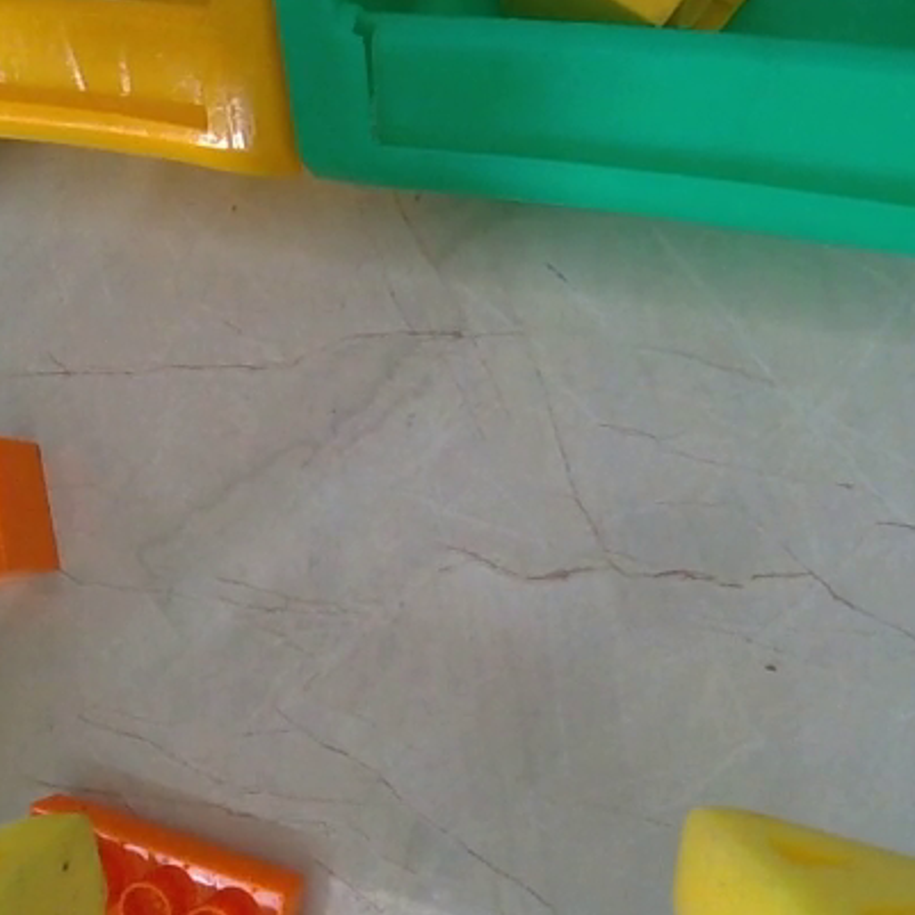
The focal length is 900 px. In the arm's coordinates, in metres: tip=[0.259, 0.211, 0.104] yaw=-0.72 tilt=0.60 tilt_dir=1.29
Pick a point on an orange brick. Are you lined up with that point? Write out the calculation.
Orange brick: pixel (181, 911)
Going straight down, the gripper lands at: (512, 727)
Error right in the picture ≈ -0.071 m
Error up in the picture ≈ -0.039 m
Picture right, in the arm's axes = (cos(yaw), sin(yaw)) = (cos(-0.72), sin(-0.72)) = (0.752, -0.659)
Picture up, in the arm's axes = (-sin(yaw), cos(yaw)) = (0.659, 0.752)
Move = error right × picture right + error up × picture up = -0.071 × (0.752, -0.659) + (-0.039) × (0.659, 0.752) = (-0.079, 0.017) m
Target = tip + move = (0.259, 0.211) + (-0.079, 0.017) = (0.180, 0.228) m
Distance to move = √((-0.079)² + 0.017²) = 0.081 m
Lined up (within 0.02 m)? 0.081 ≥ 0.02, so no
